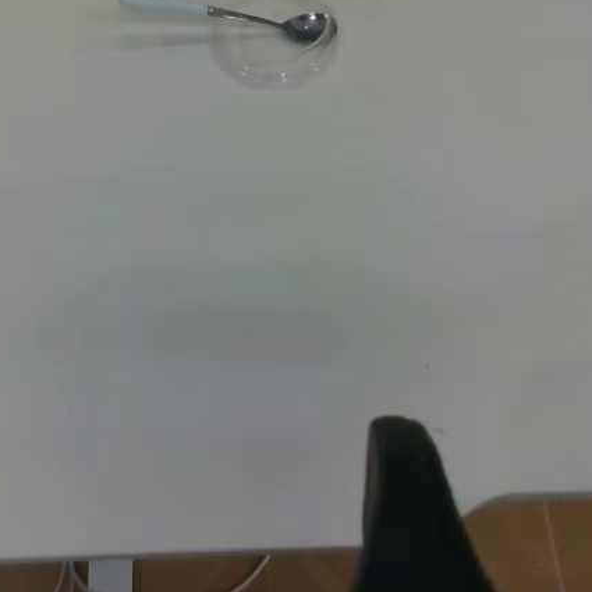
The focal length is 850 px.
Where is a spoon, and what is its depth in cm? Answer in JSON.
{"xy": [307, 27], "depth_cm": 59.0}
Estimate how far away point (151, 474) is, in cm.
45.9
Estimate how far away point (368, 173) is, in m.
0.539
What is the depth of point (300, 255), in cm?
51.5
